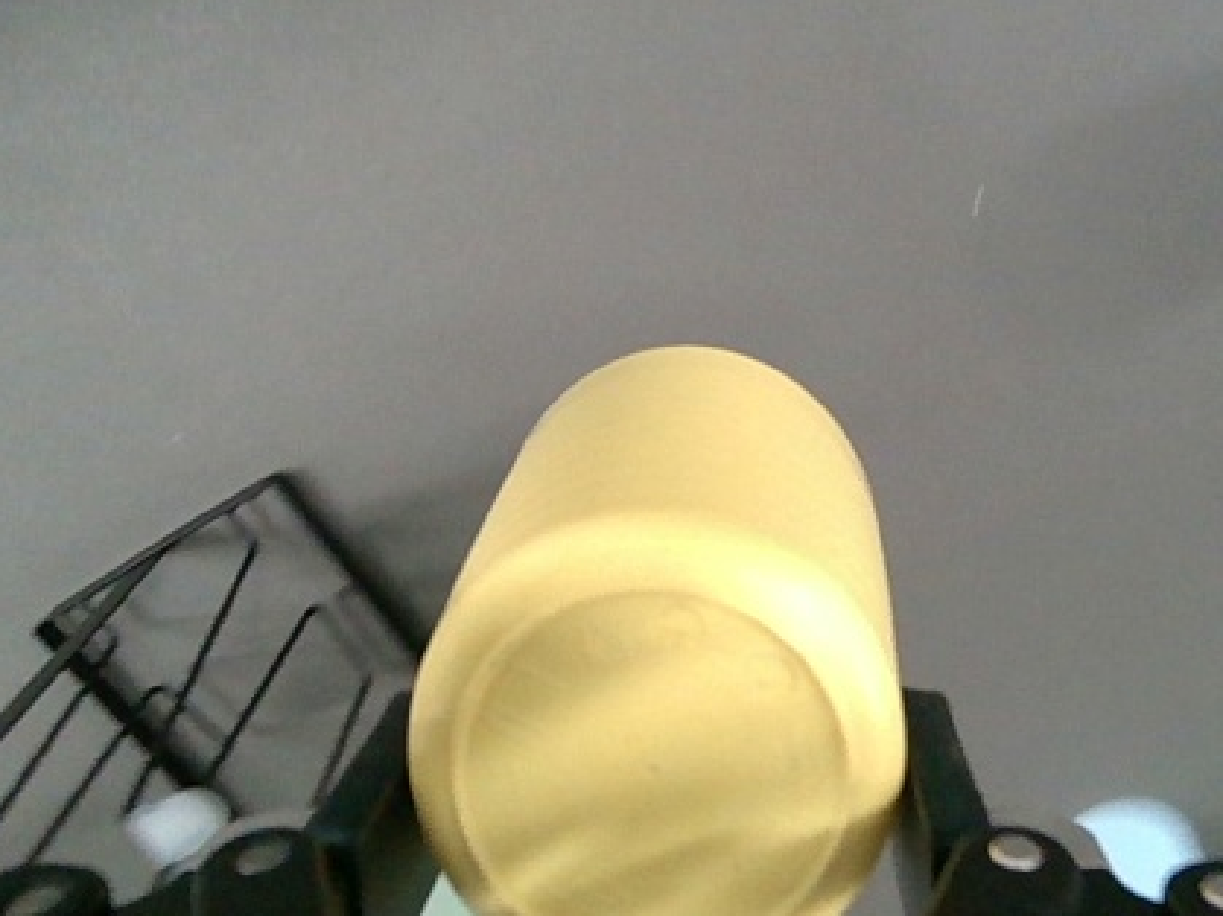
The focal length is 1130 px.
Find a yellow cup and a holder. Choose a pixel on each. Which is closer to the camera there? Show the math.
Yellow cup: pixel (669, 654), depth ≈ 12.6 cm
Holder: pixel (188, 637), depth ≈ 48.6 cm
Compare the depths: 12.6 < 48.6
Answer: yellow cup
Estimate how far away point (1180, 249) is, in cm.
44.0
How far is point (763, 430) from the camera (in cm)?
16.1
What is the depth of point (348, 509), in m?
0.47
